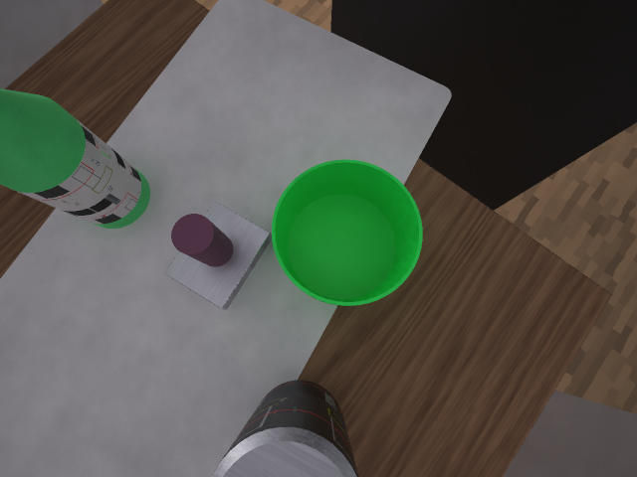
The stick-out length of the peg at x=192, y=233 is 0.052 m.
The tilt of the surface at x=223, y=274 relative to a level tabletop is 0 deg.
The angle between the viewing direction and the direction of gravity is 13 deg.
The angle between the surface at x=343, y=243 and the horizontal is 0 deg.
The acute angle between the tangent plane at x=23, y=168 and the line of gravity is 29 deg.
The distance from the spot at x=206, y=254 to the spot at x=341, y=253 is 0.106 m.
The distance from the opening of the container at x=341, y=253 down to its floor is 0.050 m.
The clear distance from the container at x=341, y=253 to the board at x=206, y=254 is 0.009 m.
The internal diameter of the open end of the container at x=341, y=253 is 0.096 m.
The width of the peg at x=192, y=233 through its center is 0.026 m.
